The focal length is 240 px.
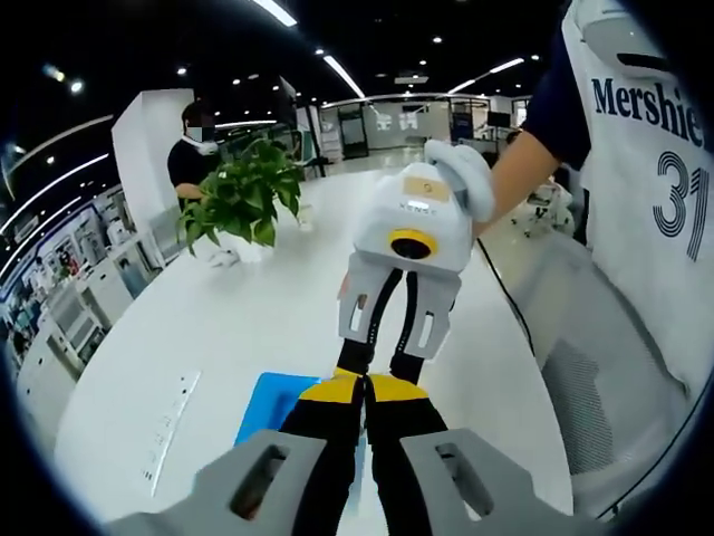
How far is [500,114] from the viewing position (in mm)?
3741

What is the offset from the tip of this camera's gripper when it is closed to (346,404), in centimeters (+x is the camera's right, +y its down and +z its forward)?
(-1.0, -0.6, -3.3)

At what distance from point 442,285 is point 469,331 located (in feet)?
0.791

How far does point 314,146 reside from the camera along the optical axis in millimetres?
1675

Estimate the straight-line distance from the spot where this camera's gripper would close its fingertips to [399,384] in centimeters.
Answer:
2.1

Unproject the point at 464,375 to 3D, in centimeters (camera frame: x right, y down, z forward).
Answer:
(14.6, 15.0, 29.1)

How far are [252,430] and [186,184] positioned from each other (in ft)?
4.423

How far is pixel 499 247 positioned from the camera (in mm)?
2023

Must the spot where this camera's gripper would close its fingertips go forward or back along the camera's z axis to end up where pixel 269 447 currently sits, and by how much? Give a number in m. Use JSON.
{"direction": "back", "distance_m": 0.067}

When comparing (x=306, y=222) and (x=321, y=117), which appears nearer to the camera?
(x=306, y=222)

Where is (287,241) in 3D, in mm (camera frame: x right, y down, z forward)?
(-251, -97, 762)

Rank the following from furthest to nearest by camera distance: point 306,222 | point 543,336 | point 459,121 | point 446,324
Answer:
point 459,121, point 306,222, point 543,336, point 446,324

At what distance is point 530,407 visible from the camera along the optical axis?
0.715ft

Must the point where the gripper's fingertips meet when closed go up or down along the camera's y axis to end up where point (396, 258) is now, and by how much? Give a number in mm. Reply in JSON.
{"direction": "up", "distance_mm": 67}

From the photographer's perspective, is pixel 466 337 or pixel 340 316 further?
pixel 466 337

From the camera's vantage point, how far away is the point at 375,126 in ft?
18.176

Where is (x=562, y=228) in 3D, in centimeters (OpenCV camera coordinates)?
(222.0, -46.8, 188.4)

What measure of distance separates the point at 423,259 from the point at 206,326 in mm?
518

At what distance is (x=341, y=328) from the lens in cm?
16.5

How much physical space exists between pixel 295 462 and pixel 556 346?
410 millimetres

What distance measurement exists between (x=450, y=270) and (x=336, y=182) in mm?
1457

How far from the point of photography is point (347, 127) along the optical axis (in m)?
5.638

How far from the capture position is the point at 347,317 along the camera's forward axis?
16.7cm

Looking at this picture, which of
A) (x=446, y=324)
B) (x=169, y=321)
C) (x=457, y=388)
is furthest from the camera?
(x=169, y=321)

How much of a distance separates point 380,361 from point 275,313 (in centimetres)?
25.1

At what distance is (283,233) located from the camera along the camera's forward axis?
83.3 cm
